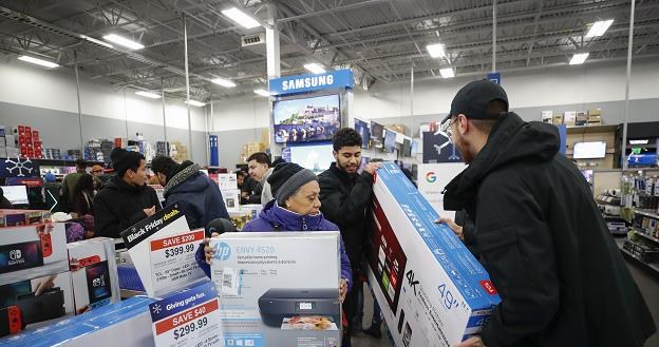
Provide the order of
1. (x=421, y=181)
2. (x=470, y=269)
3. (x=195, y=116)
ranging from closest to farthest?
(x=470, y=269) → (x=421, y=181) → (x=195, y=116)

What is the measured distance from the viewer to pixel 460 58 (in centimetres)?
1232

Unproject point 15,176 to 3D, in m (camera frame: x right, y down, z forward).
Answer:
(-5.50, 0.06, 6.12)

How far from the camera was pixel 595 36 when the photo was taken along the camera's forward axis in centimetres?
980

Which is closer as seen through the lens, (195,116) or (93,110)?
(93,110)

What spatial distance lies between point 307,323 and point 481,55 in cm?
1300

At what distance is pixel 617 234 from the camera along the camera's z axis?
8047 mm

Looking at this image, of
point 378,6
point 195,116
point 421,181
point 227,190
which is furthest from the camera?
point 195,116

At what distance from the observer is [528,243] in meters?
1.00

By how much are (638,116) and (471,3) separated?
7985 millimetres

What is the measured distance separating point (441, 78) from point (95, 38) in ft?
38.8

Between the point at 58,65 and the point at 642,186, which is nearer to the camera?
the point at 642,186

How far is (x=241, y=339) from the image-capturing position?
1.09 meters

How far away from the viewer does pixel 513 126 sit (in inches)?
45.3

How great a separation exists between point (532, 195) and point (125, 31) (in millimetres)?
11330

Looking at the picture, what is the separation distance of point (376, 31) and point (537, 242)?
1003 cm

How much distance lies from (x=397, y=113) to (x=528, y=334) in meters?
14.3

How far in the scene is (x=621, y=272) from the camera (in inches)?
44.8

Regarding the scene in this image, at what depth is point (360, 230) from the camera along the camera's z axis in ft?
7.48

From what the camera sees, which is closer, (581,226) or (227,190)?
(581,226)

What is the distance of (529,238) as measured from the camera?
1.00 m

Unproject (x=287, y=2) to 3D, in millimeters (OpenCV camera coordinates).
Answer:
(-961, -3940, 8055)

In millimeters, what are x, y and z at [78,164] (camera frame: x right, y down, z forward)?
(-4541, -172, 6332)
